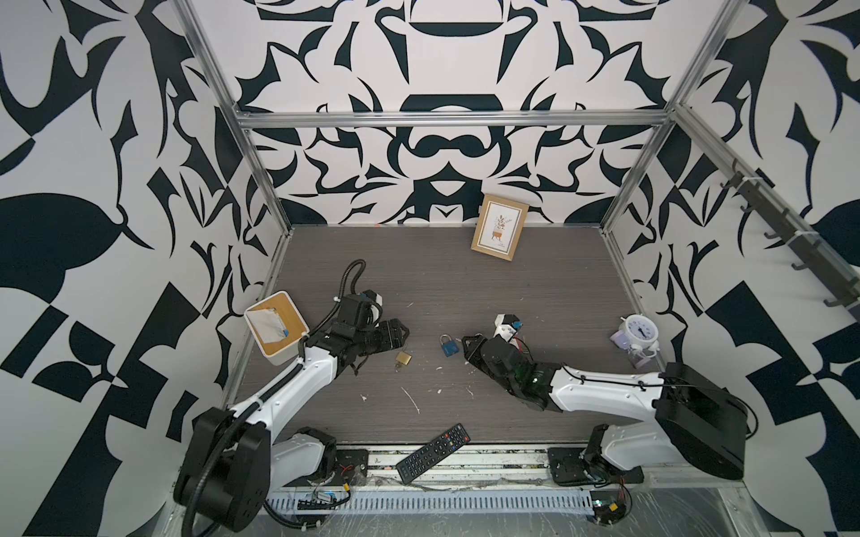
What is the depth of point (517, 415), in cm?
83.1
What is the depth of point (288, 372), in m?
0.53
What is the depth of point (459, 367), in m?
0.91
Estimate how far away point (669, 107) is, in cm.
93.0
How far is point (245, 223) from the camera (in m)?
1.05
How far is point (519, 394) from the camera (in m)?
0.64
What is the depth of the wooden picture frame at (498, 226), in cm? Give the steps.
Physical size ≈ 18.7 cm
Edge pixels: (490, 253), (507, 199)
Size in the image = √((507 − 490)² + (253 − 199)²) = 57 px
Focal length ≈ 340 px
Depth = focal length × physical size ÷ size in the image = 340 × 18.7 ÷ 57 = 111.5 cm
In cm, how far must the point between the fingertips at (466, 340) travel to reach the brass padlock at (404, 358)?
18.4
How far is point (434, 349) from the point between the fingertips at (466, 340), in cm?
11.5
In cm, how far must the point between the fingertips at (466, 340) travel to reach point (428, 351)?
12.5
